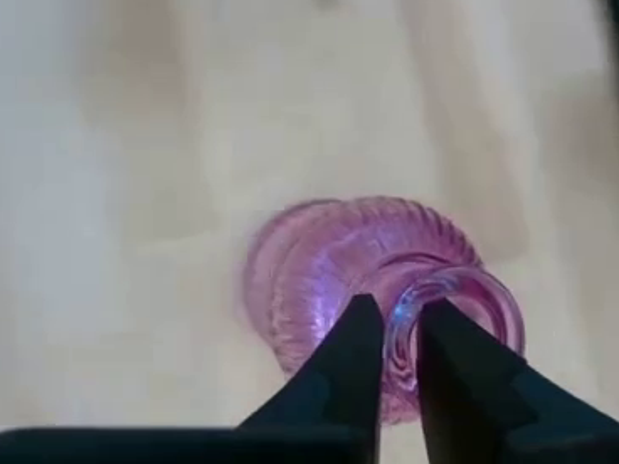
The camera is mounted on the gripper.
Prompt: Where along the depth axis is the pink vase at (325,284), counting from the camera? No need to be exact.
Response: about 5 inches

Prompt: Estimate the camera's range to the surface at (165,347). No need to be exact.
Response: about 9 inches

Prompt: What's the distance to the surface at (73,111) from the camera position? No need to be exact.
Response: about 9 inches

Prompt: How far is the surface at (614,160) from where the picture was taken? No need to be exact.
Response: about 9 inches

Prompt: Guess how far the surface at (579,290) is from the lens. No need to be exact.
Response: about 9 inches

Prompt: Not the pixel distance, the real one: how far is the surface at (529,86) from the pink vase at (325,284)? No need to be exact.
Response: about 7 inches

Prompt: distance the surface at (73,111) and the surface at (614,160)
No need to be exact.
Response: about 9 inches

